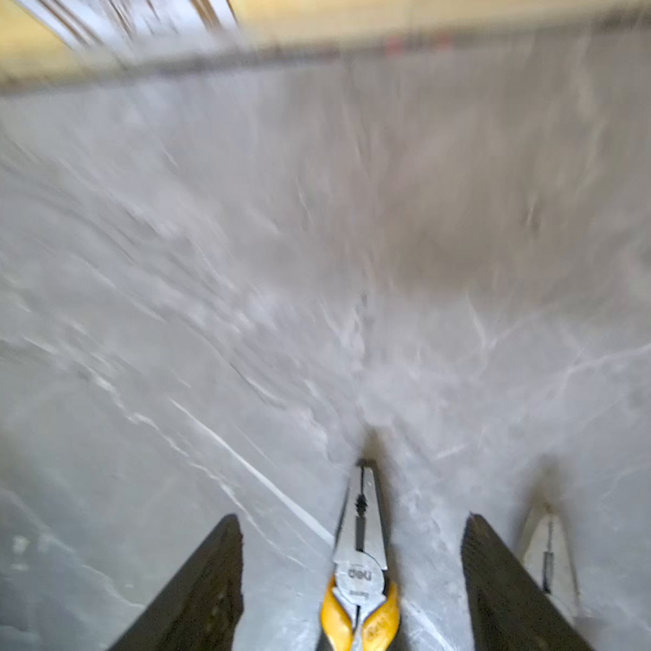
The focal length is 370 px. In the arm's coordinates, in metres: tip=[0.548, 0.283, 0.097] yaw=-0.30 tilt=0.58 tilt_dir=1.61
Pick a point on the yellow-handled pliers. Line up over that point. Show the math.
Yellow-handled pliers: at (359, 562)
Spot straight below the gripper: (378, 465)
Error right in the picture ≈ -0.006 m
Error up in the picture ≈ -0.034 m
Picture right, in the arm's axes = (cos(yaw), sin(yaw)) = (cos(-0.30), sin(-0.30)) = (0.955, -0.296)
Picture up, in the arm's axes = (-sin(yaw), cos(yaw)) = (0.296, 0.955)
Move = error right × picture right + error up × picture up = -0.006 × (0.955, -0.296) + (-0.034) × (0.296, 0.955) = (-0.016, -0.031) m
Goal = tip + move = (0.548, 0.283) + (-0.016, -0.031) = (0.532, 0.252) m
Length of the move = √((-0.016)² + (-0.031)²) = 0.035 m
Already lined up (within 0.02 m)? 0.035 ≥ 0.02, so no
